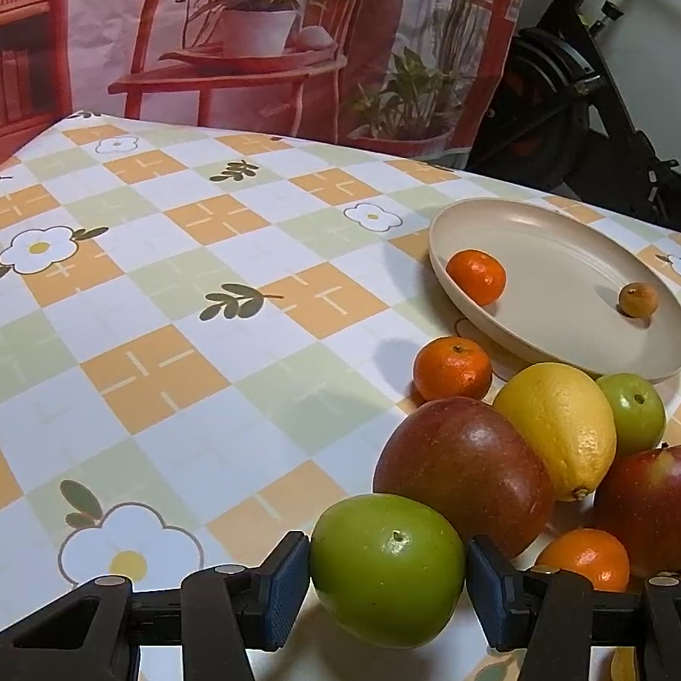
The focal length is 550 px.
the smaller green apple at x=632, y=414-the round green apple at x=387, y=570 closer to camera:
The round green apple.
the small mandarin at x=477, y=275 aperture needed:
3.7 cm.
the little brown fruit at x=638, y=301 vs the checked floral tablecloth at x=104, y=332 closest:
The checked floral tablecloth.
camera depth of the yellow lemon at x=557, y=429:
21.8 cm.
